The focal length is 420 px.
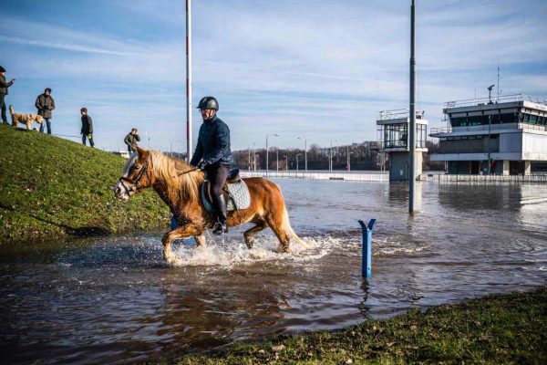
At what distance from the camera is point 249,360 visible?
4.05 metres

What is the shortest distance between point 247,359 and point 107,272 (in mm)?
4824

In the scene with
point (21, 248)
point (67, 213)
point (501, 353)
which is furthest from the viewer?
point (67, 213)

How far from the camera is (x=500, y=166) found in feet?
237

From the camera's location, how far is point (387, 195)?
99.3ft

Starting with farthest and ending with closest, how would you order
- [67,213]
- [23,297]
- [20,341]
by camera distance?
[67,213] → [23,297] → [20,341]

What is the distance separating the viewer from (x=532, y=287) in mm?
6926

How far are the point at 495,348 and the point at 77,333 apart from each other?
4615mm

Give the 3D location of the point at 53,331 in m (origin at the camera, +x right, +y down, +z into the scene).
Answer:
(-2.66, 1.80, 5.09)

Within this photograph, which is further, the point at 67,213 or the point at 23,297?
the point at 67,213

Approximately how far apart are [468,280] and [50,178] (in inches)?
505

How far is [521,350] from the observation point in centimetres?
403

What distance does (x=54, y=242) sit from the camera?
10.7 metres

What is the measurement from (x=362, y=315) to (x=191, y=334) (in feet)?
7.50

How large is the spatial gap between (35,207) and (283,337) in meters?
9.98

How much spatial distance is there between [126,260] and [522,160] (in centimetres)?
7594

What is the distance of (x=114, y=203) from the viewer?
1404 cm

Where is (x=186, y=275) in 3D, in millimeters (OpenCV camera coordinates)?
(-1617, 1719, 7816)

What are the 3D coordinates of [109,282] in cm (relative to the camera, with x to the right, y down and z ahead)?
(-283, 172, 727)

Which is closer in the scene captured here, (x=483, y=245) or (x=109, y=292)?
(x=109, y=292)

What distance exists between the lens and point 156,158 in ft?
26.6

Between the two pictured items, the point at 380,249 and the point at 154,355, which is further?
the point at 380,249

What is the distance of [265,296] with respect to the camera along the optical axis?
6.55 metres
